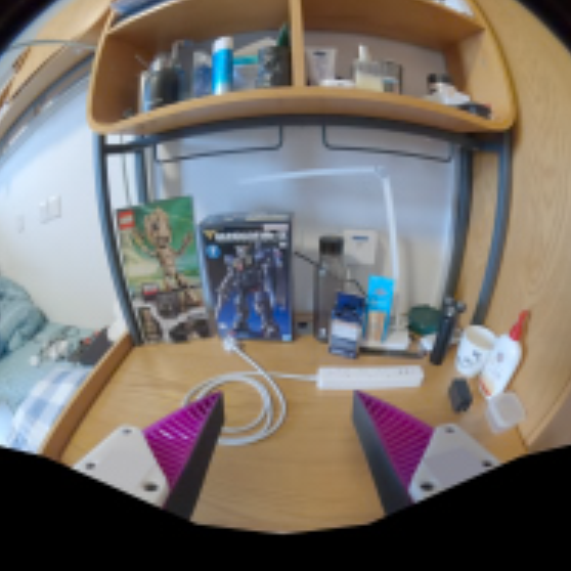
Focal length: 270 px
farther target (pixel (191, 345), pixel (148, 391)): Pixel (191, 345)
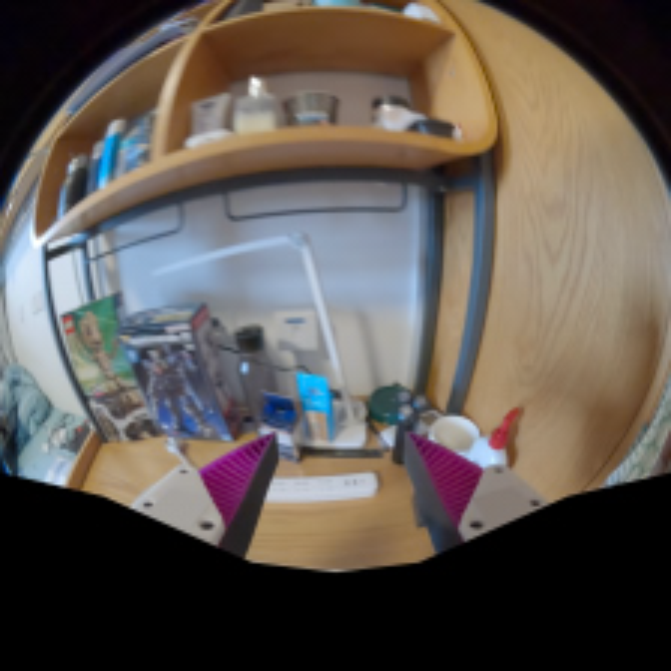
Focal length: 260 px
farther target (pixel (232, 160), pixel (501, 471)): Pixel (232, 160)
